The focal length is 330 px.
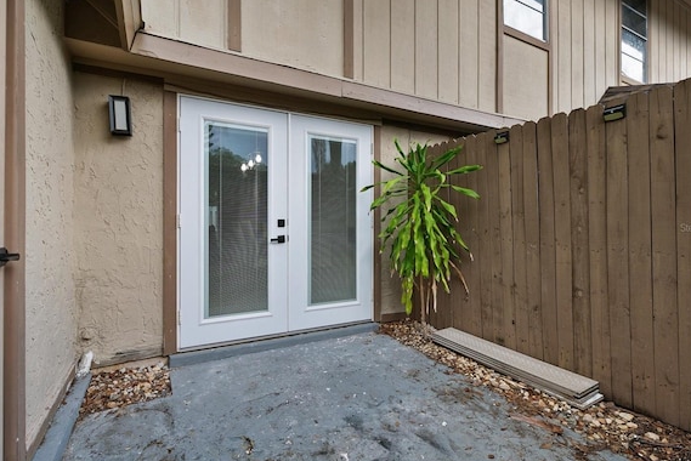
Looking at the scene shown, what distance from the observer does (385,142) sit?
3700 millimetres

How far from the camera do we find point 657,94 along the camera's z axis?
1913 millimetres

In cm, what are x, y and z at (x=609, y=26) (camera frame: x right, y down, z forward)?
(418, -325, 532)

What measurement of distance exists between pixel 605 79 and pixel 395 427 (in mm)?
6304

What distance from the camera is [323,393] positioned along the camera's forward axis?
7.39 ft

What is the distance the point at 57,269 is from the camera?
6.66 ft

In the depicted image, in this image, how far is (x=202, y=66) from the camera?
8.37 feet

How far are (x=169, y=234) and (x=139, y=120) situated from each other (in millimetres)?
937

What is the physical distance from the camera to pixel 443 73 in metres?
3.92

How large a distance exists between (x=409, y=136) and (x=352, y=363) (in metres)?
2.57

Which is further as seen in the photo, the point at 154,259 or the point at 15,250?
the point at 154,259

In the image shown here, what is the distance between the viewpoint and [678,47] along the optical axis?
20.6ft

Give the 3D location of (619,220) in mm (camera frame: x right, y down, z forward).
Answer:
(1719, -66, 2116)

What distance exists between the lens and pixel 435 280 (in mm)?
3191

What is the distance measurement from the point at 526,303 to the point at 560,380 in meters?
0.59

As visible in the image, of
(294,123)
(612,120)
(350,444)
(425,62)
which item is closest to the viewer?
(350,444)

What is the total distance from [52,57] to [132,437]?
2.27 m

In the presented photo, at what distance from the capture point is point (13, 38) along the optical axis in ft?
4.64

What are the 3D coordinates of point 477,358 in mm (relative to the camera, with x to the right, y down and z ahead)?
(1090, 1055, 2766)

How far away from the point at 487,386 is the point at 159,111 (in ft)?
10.8

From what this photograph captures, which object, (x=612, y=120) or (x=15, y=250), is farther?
(x=612, y=120)

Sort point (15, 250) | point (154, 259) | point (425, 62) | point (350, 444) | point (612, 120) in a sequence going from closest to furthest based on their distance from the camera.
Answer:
point (15, 250)
point (350, 444)
point (612, 120)
point (154, 259)
point (425, 62)

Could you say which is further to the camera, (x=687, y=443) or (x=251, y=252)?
(x=251, y=252)
